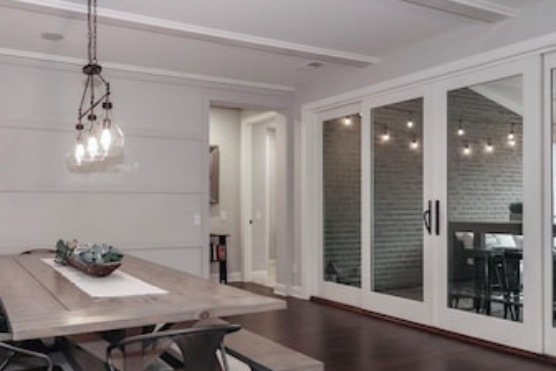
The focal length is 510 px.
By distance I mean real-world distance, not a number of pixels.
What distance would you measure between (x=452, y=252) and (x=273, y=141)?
372 cm

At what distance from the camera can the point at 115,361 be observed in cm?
219

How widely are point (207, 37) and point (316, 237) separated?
9.42 feet

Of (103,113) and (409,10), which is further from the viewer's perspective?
(103,113)

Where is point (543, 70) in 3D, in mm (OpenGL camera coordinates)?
(1929, 839, -4387)

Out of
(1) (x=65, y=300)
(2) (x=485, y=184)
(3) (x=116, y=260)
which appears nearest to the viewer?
(1) (x=65, y=300)

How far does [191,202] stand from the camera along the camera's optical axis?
19.5 feet

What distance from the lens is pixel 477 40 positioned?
478 centimetres

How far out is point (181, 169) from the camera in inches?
231

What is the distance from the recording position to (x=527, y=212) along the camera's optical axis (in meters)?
4.38

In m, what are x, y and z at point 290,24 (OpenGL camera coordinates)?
(0.07, 1.33, -4.48)

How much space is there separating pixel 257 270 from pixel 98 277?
516 cm

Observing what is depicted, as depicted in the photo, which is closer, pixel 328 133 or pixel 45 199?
pixel 45 199

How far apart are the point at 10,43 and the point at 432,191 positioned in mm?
4123

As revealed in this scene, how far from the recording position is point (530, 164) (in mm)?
4373

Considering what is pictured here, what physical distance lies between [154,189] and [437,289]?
9.95ft

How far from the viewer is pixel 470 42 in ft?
15.8

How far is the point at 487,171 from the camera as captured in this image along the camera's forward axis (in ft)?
15.7

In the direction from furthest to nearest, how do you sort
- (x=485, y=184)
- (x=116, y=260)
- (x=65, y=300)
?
1. (x=485, y=184)
2. (x=116, y=260)
3. (x=65, y=300)

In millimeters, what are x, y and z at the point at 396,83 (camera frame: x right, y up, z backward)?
(1101, 976, -5429)

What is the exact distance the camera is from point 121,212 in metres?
5.40

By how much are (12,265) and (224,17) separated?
2.54 m

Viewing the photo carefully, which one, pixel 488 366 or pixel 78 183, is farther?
pixel 78 183
